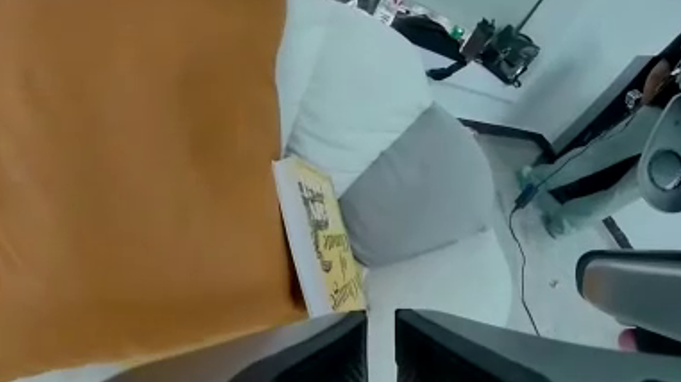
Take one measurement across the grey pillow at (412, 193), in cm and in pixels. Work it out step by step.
Physical size ~ 21.2 cm
Edges: (377, 158), (459, 240)
Apparent size = sqrt((459 - 377)**2 + (240 - 158)**2) = 116 px
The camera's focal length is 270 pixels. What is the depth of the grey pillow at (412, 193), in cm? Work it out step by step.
Distance = focal length * physical size / apparent size = 270 * 21.2 / 116 = 49.3 cm
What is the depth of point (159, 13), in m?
0.191
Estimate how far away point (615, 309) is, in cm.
10.0
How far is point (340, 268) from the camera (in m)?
0.368
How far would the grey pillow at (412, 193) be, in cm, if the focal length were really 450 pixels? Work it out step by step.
Distance = focal length * physical size / apparent size = 450 * 21.2 / 116 = 82.2 cm
